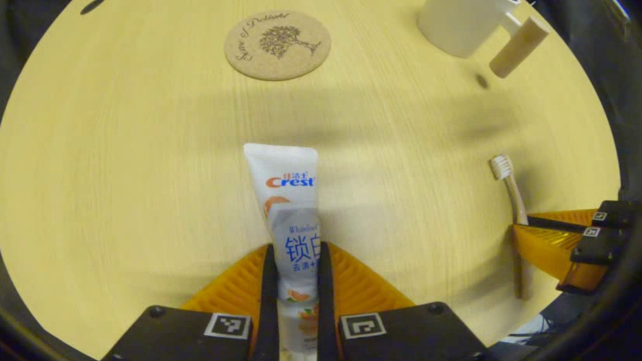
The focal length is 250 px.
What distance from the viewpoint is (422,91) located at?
7.50 inches

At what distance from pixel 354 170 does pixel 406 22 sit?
0.669 ft

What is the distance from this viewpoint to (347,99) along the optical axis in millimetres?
180

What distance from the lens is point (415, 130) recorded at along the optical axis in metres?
0.18

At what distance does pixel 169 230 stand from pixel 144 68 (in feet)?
0.56

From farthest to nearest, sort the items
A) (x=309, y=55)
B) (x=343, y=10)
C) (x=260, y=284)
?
(x=343, y=10)
(x=309, y=55)
(x=260, y=284)

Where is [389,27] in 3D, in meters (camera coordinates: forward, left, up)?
(0.203, -0.077, 0.176)

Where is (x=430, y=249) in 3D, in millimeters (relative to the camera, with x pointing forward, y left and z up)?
(168, -83, -61)

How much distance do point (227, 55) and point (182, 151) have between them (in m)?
0.10

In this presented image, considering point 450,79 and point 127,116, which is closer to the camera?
point 127,116

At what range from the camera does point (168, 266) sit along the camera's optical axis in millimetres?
142

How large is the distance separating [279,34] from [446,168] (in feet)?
0.64

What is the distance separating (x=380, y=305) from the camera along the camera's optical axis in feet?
0.30

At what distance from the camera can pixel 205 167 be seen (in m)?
0.16

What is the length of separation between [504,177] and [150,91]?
1.066 ft

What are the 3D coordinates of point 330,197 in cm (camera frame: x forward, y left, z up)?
(16.5, -0.6, -1.3)

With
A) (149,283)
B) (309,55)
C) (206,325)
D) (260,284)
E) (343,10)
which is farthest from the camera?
(343,10)

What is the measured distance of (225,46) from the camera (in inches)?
6.81

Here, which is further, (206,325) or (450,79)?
(450,79)

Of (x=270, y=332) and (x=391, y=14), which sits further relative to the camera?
(x=391, y=14)

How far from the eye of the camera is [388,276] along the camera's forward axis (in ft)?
0.53

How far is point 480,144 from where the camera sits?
0.19 meters

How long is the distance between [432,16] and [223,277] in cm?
30.2
